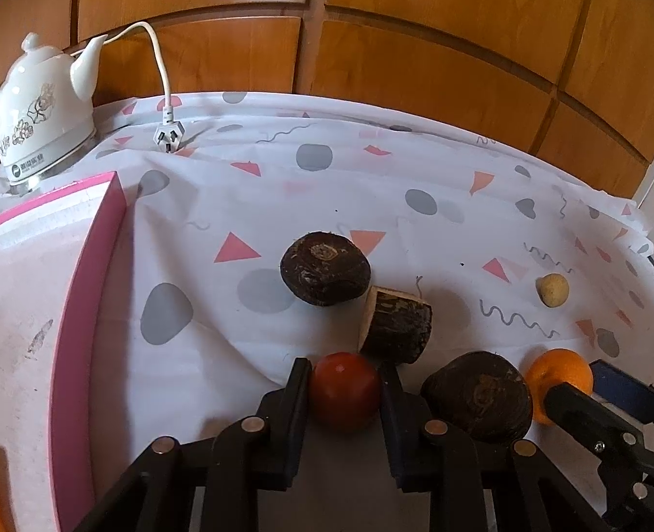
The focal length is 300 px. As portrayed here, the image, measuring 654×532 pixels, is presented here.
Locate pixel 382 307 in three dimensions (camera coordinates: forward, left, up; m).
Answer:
(0.116, -0.022, -0.016)

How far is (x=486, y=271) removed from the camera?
0.648 feet

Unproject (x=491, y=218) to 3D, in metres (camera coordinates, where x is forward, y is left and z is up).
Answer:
(0.253, -0.156, 0.048)

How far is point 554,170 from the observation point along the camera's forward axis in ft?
1.26

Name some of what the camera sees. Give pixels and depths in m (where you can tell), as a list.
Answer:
- white kettle (37, 112)
- small yellow ball-shaped fruit (553, 289): 0.176 m
- pink-rimmed box (88, 321): 0.103 m
- red tomato (345, 391): 0.097 m
- orange (559, 369): 0.105 m

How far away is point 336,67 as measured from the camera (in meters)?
0.33

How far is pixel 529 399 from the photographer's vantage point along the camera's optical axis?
9.5 cm

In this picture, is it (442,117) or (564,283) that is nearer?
(564,283)

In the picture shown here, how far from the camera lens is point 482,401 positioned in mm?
97

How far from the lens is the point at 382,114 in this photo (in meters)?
0.35

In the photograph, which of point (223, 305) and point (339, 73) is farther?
point (339, 73)

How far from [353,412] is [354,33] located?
410 millimetres

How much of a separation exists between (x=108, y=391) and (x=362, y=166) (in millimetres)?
248

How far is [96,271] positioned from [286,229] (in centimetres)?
12.0

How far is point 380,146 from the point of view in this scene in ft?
1.03

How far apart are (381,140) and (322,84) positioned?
4.91 inches

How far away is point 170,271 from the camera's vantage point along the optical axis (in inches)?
5.33

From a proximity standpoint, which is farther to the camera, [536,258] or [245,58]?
[245,58]
